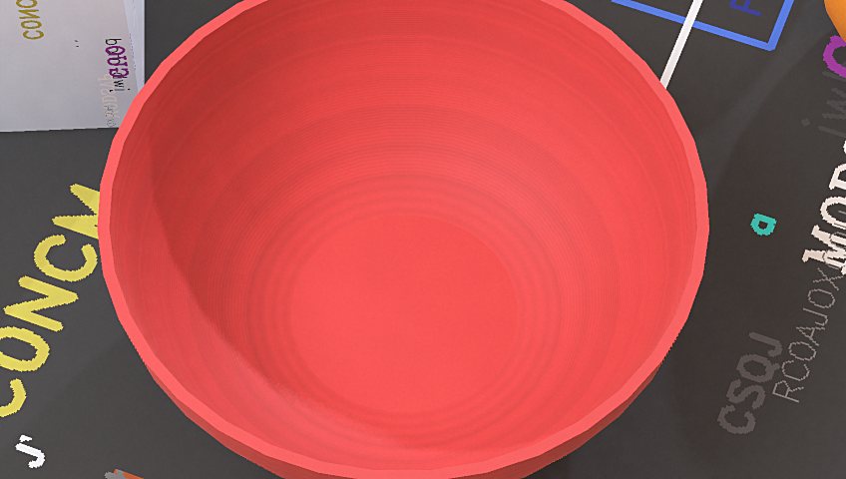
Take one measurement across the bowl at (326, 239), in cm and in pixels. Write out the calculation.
True size ≈ 15.2 cm
Opposite edges: (99, 239), (707, 239)
Size in the image = 707 − 99 = 608 px
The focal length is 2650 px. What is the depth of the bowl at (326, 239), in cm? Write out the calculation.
Depth = focal length × true size ÷ size in the image = 2650 × 15.2 ÷ 608 = 66.2 cm
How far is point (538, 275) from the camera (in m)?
0.714
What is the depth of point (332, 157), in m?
0.727
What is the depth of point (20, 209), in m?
0.731
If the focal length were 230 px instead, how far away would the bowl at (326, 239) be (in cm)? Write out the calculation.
Depth = focal length × true size ÷ size in the image = 230 × 15.2 ÷ 608 = 5.8 cm
